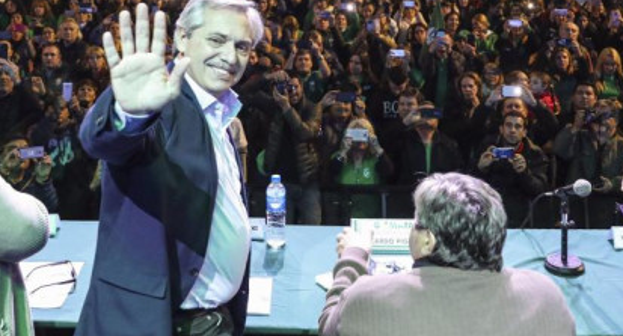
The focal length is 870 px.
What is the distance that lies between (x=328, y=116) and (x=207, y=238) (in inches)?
138

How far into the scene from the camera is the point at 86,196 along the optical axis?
5.02 metres

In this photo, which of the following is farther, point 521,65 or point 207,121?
point 521,65

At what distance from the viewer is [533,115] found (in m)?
5.99

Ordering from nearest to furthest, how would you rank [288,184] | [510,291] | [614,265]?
[510,291]
[614,265]
[288,184]

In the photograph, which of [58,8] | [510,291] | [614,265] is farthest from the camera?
[58,8]

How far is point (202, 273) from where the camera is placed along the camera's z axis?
2151 mm

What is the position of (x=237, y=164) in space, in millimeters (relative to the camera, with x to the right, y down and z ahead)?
(-197, -8, 2306)

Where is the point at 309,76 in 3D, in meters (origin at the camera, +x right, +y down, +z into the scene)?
(-0.01, -0.70, 6.64)

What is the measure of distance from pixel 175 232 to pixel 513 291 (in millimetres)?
772

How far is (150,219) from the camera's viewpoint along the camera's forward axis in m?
2.00

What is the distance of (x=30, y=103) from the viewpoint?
19.5 feet

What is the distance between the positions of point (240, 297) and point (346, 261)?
318 millimetres

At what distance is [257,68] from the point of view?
6.77 metres

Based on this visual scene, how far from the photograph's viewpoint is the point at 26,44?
7640mm

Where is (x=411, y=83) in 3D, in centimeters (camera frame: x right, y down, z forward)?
(83, -71, 734)

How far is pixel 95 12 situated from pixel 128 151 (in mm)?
7739

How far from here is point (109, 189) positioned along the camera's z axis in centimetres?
203

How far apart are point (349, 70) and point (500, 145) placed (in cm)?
201

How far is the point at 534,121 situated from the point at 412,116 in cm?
99

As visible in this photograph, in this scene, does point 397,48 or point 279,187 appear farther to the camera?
point 397,48

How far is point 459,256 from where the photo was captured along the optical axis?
6.42 feet

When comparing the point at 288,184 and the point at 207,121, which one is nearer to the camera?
the point at 207,121
